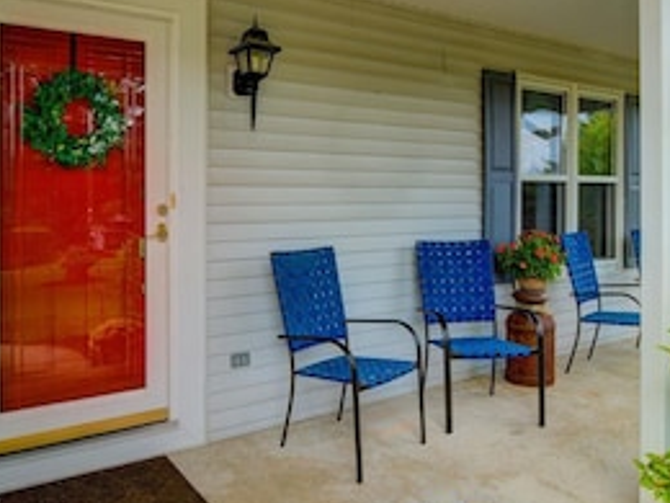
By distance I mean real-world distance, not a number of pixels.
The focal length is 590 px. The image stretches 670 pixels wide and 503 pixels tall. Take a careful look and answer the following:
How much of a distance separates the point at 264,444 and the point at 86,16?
2.29m

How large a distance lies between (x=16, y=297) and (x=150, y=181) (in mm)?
823

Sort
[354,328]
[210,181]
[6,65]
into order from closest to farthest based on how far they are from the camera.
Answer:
[6,65]
[210,181]
[354,328]

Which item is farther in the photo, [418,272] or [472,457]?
[418,272]

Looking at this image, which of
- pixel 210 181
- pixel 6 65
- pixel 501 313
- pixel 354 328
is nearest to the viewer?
pixel 6 65

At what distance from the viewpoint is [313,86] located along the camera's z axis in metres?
3.47

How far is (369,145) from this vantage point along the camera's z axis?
3.77m

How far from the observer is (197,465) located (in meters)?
2.83

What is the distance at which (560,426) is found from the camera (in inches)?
131

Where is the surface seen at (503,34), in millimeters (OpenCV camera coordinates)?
(1253, -1633, 4498)

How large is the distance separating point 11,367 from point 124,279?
64 cm

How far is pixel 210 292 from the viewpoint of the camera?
3107mm

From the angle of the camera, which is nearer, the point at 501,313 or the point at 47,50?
the point at 47,50

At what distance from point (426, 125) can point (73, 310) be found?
2.54 m

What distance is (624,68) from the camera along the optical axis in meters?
5.48

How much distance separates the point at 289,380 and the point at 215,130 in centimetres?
148

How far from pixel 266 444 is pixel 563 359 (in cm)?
282

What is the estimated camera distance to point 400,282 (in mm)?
3942

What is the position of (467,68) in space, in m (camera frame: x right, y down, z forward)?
(0.94, -1.32, 4.27)

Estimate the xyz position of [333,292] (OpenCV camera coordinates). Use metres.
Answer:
(-0.02, 0.23, 3.41)

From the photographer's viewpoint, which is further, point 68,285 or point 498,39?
point 498,39

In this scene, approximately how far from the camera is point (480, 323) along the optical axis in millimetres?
4174

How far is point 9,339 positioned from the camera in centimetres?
261
